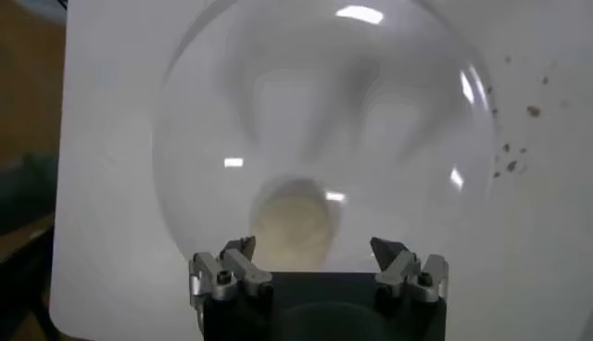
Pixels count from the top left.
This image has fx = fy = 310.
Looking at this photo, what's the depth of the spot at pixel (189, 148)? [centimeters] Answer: approx. 27.8 centimeters
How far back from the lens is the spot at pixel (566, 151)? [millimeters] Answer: approx. 307 millimeters
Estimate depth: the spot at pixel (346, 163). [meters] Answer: approx. 0.301 meters
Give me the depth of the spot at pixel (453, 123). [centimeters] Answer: approx. 28.6 centimeters
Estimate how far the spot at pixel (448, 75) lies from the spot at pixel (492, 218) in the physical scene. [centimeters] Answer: approx. 15.8 centimeters
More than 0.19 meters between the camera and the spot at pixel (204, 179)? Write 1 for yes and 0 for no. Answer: 1
